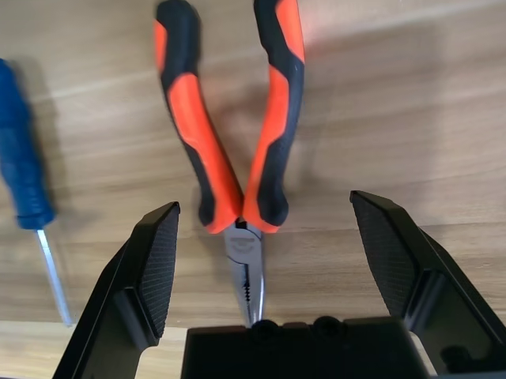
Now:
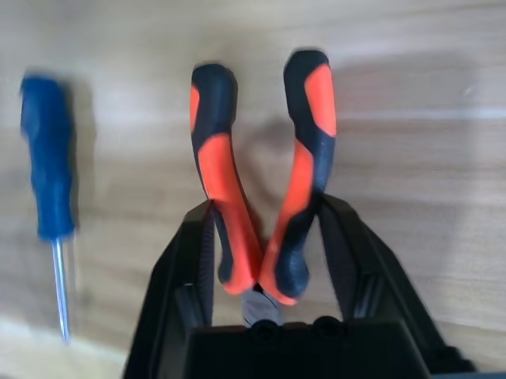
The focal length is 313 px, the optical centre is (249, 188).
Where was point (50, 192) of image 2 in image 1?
[20, 180]
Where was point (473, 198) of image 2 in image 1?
[445, 98]
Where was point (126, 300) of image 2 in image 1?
hidden
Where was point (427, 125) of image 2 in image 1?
[389, 31]
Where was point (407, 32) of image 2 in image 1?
out of view
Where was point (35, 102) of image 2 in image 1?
out of view
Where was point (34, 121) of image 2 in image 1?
out of view
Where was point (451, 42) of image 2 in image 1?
out of view
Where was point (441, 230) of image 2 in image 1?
[419, 138]
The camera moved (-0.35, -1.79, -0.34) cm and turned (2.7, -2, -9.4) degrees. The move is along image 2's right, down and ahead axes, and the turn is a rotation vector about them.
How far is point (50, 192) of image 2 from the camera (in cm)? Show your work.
In image 1: (20, 180)
Lens distortion: small
Corrected for the turn = (20, 180) rotated by (-2.7, 2, 9.4) degrees = (40, 159)
Disparity in y = 159 - 192 = -33 px
Pixels from centre = 159 - 188 = -29 px
Depth = (focal length * move down - pixels from centre * move ahead) / disparity = (313 * (-1.79) - (-29) * (-0.34)) / (-33) = (-560.27 - 9.86) / (-33) = -570.13 / (-33) = 17.3 cm
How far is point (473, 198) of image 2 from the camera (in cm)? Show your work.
In image 1: (445, 98)
Lens distortion: small
Corrected for the turn = (445, 98) rotated by (-2.7, 2, 9.4) degrees = (470, 146)
Disparity in y = 146 - 198 = -52 px
Pixels from centre = 146 - 188 = -42 px
Depth = (focal length * move down - pixels from centre * move ahead) / disparity = (313 * (-1.79) - (-42) * (-0.34)) / (-52) = (-560.27 - 14.28) / (-52) = -574.55 / (-52) = 11.0 cm
